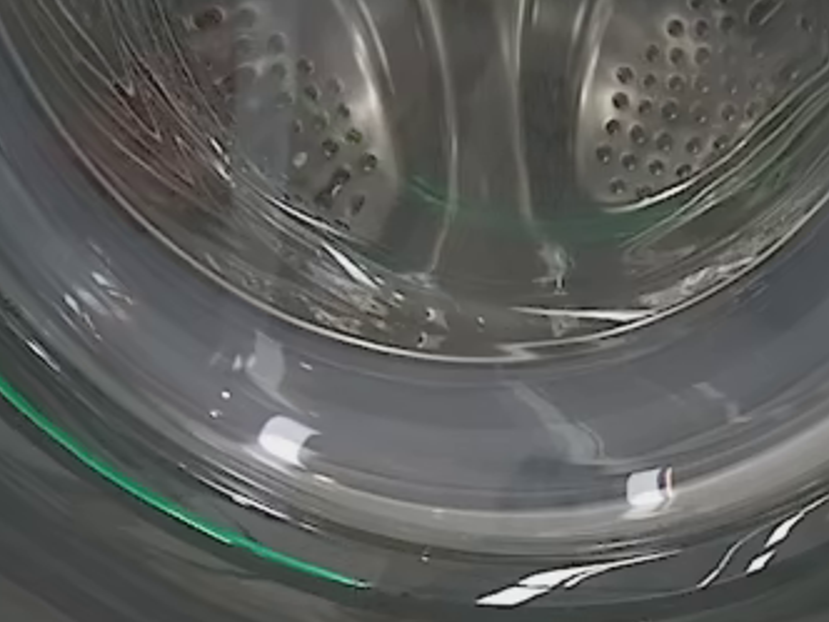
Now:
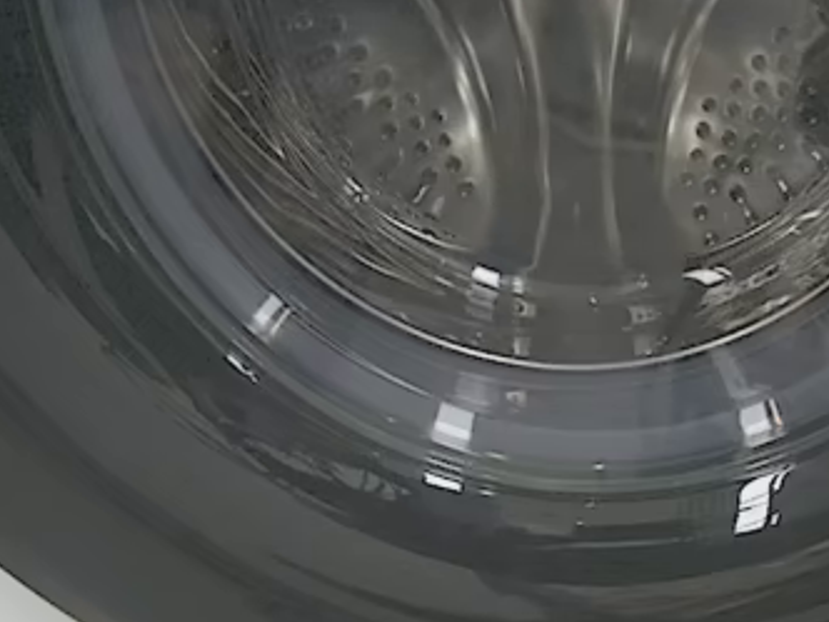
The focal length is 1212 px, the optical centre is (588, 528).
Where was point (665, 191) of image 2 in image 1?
[580, 166]
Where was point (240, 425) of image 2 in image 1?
[104, 441]
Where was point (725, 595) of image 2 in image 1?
[651, 614]
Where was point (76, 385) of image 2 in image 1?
out of view
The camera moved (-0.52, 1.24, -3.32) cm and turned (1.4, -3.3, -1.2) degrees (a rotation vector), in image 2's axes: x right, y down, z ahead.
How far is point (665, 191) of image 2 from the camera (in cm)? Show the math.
Same point in image 1: (580, 166)
Lens distortion: small
Without the rotation = (580, 166) rotated by (-1.4, 3.3, 1.2) degrees = (657, 198)
Shift in x = 657 - 665 = -8 px, too small to triangulate
Depth by eye: about 35.6 cm
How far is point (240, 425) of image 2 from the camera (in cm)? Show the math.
Same point in image 1: (104, 441)
Lens distortion: small
Without the rotation = (104, 441) rotated by (-1.4, 3.3, 1.2) degrees = (185, 463)
Shift in x = 185 - 240 = -55 px
Pixels from centre = 185 - 588 = -403 px
Depth = (focal length * move right - pixels from centre * move ahead) / shift = (1212 * (-0.52) - (-403) * (-3.32)) / (-55) = (-630.24 - 1337.96) / (-55) = -1968.2 / (-55) = 35.8 cm
